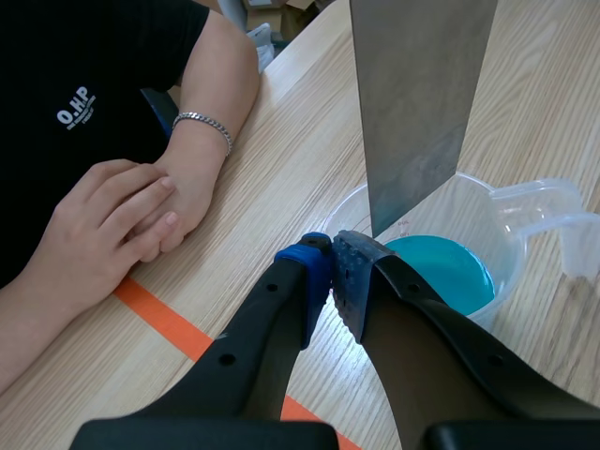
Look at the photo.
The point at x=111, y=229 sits 28.9 cm from the camera.
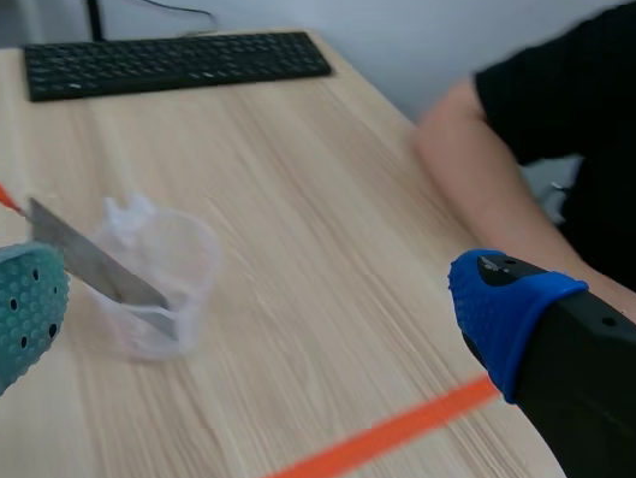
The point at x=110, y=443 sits 30.7 cm from the camera.
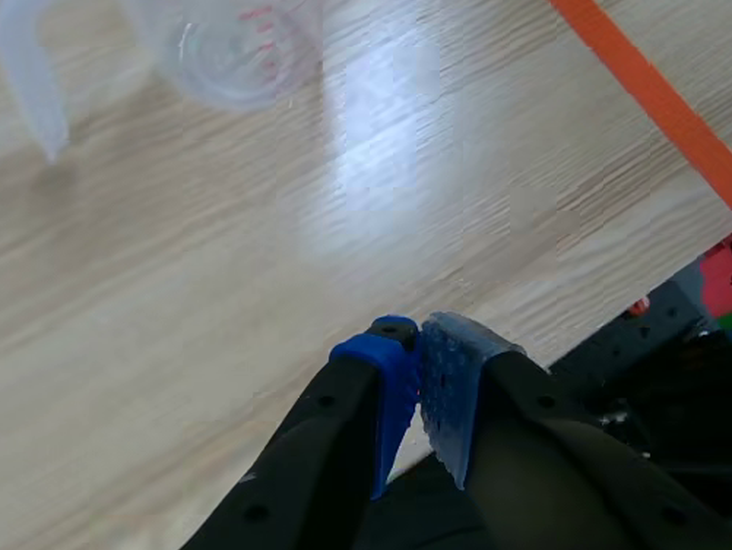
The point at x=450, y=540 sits 41.1 cm from the camera.
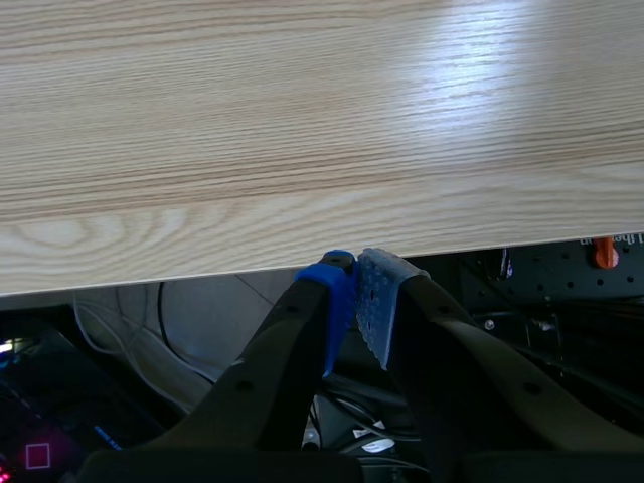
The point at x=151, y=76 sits 20.2 cm from the camera.
